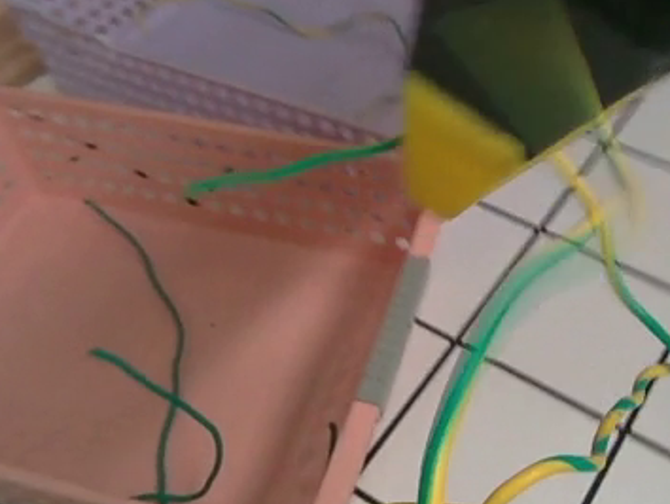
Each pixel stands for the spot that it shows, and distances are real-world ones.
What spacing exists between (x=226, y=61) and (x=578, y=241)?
308 millimetres

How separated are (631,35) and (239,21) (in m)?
0.52

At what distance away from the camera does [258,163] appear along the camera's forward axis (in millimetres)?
424

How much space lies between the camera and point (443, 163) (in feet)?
0.59

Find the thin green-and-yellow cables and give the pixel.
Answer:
(449,404)

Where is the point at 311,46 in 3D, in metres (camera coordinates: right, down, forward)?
(-0.017, -0.162, 0.600)

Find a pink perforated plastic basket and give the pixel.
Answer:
[2, 457]

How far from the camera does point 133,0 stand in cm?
61.6

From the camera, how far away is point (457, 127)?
169 mm

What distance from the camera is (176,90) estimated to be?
0.48 meters

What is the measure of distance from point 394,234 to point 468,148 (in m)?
0.26

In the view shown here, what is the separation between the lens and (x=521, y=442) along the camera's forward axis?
1.195ft

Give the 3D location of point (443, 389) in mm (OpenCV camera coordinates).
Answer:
(58, 72, 389)

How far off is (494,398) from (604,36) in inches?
10.28

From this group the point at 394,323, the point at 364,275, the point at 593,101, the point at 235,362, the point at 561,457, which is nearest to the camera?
the point at 593,101

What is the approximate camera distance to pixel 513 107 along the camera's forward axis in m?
0.16

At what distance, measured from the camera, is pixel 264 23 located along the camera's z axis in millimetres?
625

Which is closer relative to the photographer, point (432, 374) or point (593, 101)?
point (593, 101)

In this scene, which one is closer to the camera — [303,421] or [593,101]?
[593,101]
